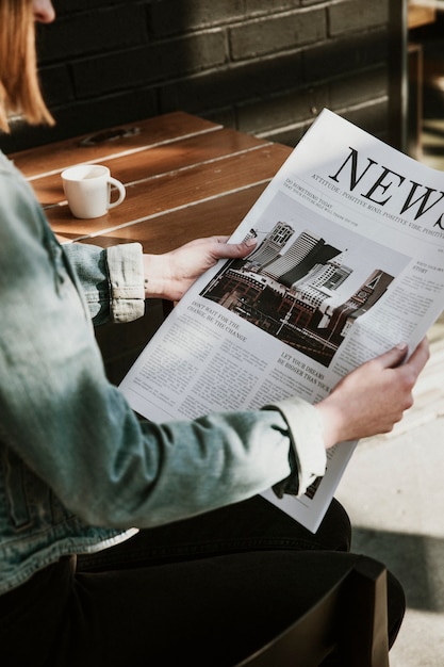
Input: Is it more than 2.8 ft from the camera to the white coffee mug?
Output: yes
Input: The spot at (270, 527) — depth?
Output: The depth is 5.8 ft.
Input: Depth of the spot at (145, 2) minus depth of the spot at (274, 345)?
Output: 3.2 ft more distance.
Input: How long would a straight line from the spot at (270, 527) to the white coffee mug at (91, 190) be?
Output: roughly 2.1 ft
